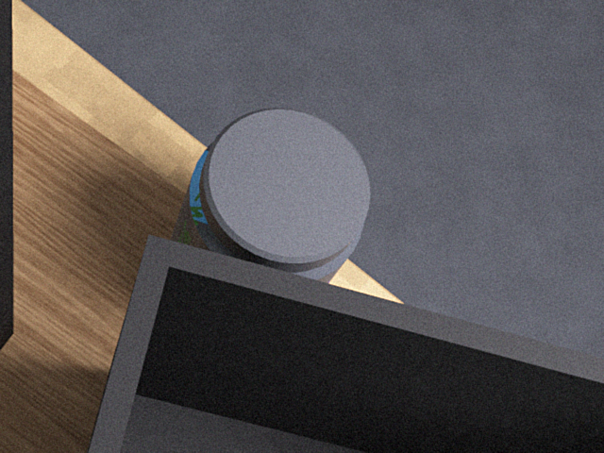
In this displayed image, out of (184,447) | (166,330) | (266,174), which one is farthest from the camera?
(184,447)

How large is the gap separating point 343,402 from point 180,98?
3.270ft

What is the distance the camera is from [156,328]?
420 millimetres

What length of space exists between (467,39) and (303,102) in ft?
0.90

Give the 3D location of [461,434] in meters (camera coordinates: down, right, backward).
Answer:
(0.089, 0.068, -0.469)

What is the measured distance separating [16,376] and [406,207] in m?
0.97

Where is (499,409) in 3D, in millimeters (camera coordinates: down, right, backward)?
(71, 77, -429)

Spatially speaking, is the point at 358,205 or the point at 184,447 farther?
the point at 184,447

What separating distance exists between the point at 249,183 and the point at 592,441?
17.1cm

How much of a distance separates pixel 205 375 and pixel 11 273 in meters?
0.14

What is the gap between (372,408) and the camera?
1.507ft

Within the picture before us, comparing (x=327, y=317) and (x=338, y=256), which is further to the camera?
(x=338, y=256)

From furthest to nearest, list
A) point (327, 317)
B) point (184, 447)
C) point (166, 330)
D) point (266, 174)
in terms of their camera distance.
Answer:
point (184, 447) > point (266, 174) > point (166, 330) > point (327, 317)

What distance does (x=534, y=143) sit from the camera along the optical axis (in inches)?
59.64

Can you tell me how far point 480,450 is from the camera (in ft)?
1.59

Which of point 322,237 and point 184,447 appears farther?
point 184,447

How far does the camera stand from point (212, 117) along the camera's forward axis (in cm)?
141.2

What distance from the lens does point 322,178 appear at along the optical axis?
454 millimetres

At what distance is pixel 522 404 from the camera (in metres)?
0.42

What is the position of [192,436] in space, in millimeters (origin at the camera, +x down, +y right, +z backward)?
(97, -51, -509)

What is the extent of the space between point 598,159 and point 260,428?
1.12 m

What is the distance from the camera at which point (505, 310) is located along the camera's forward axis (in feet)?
4.61

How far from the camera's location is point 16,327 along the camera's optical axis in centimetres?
51.3
